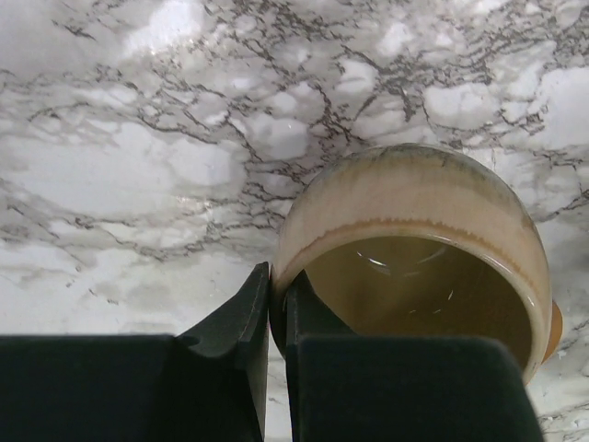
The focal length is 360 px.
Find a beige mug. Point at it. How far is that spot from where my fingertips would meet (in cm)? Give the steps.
Where the fingertips would meet: pixel (281, 271), depth ≈ 14.9 cm
Beige mug: pixel (403, 257), depth ≈ 16.7 cm
Ahead = object depth - fingertip depth = 16.7 - 14.9 = 1.8 cm
Right of the fingertips ≈ 5.6 cm
Down from the fingertips ≈ -0.4 cm
Distance = √(ahead² + right² + down²) = √(1.8² + 5.6² + (-0.4)²) = 5.9 cm
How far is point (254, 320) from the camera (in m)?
0.088
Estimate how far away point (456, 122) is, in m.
0.186
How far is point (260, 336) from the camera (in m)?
0.089
